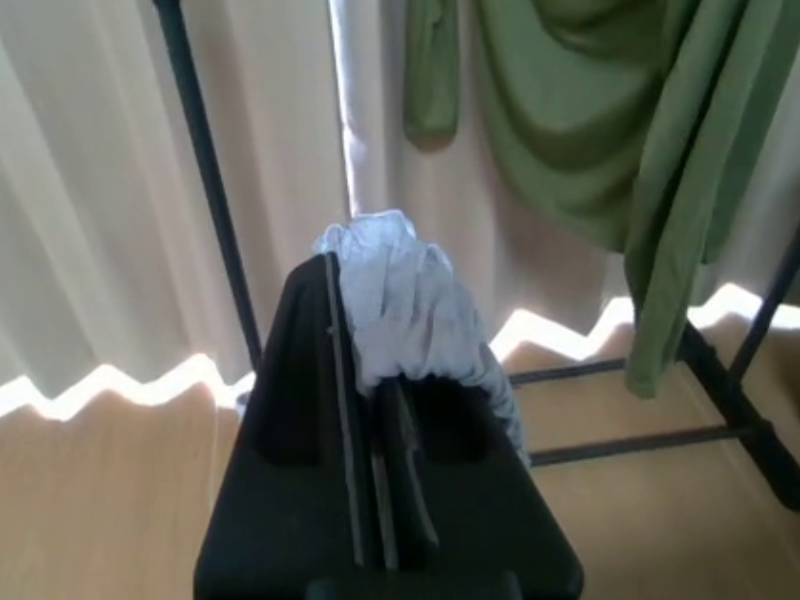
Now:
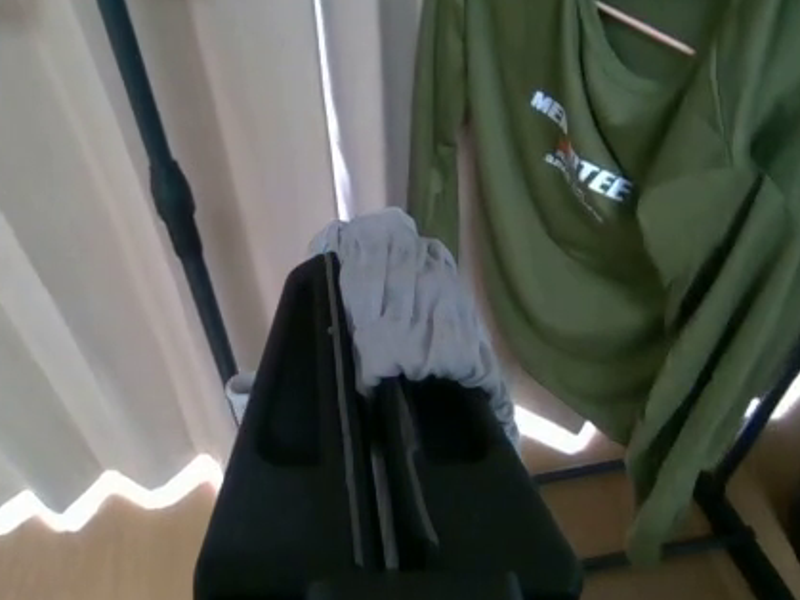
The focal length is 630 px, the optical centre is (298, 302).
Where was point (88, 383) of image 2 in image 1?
[83, 230]
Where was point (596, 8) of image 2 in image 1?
out of view
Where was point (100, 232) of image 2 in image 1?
[96, 48]
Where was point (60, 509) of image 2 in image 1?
[52, 395]
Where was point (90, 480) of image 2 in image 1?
[84, 370]
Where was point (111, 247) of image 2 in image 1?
[108, 68]
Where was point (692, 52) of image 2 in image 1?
out of view
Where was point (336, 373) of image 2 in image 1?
on the gripper
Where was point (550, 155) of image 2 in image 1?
out of view
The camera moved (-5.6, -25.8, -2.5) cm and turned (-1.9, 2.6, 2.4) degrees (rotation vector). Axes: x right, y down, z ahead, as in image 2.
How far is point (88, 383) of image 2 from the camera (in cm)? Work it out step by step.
In image 1: (83, 230)
Lens distortion: small
Corrected for the turn = (83, 230) rotated by (1.9, -2.6, -2.4) degrees = (46, 217)
Disparity in y = 217 - 383 = -166 px
Pixels from centre = 217 - 302 = -85 px
Depth = (focal length · move down - pixels from centre · move ahead) / disparity = (630 · (-25.8) - (-85) · (-2.5)) / (-166) = (-16254 - 212.5) / (-166) = -16466.5 / (-166) = 99.2 cm
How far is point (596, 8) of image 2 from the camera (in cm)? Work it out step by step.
In image 1: out of view, so can't triangulate
Depth by eye ≈ 51.0 cm
